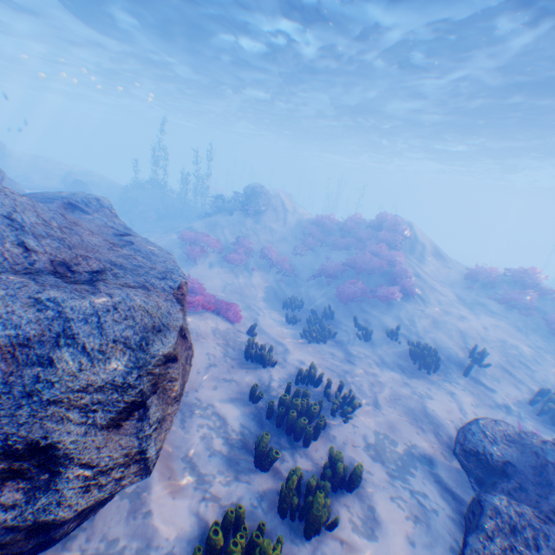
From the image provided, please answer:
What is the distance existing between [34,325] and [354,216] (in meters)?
19.4

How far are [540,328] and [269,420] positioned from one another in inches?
527

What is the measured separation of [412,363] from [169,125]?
67050 mm

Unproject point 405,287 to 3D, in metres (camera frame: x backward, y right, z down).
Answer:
(-13.70, 6.31, 0.49)

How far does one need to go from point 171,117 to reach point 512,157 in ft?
166

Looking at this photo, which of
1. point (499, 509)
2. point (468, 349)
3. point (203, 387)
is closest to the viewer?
point (499, 509)

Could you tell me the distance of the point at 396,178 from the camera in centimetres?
7025

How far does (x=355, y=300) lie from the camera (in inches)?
543

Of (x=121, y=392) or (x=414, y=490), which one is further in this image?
(x=414, y=490)

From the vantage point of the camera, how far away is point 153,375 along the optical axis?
342 cm

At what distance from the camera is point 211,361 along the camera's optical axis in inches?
301

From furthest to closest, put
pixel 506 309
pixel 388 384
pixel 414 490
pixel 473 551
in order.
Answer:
pixel 506 309
pixel 388 384
pixel 414 490
pixel 473 551

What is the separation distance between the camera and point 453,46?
43.7 feet

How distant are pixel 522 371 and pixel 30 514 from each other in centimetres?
1365

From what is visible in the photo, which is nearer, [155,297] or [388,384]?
[155,297]

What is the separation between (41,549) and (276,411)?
165 inches

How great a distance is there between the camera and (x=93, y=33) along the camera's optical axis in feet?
66.7

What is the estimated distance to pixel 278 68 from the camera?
19734 millimetres

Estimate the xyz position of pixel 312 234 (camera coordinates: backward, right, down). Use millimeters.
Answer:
(-18781, 2377, -2905)

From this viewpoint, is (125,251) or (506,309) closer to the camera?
(125,251)

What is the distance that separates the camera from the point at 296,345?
35.3ft

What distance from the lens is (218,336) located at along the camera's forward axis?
8.68 metres

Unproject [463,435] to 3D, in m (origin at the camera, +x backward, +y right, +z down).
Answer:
(-5.68, 3.81, 3.24)
